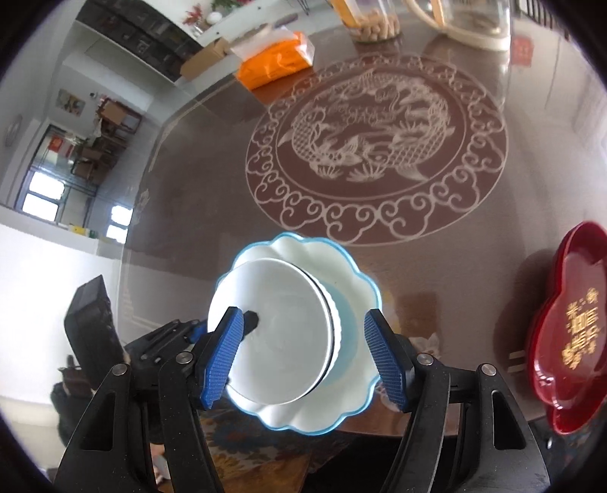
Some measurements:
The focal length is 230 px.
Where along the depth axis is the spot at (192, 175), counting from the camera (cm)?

Approximately 40 centimeters.

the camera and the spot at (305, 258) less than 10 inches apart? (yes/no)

yes

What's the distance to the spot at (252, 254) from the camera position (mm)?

Maybe 216 millimeters.

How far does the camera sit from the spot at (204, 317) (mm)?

300 millimeters.

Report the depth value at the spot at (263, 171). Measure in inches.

Its depth is about 12 inches.

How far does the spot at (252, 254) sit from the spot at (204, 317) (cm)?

The distance is about 15 centimeters.

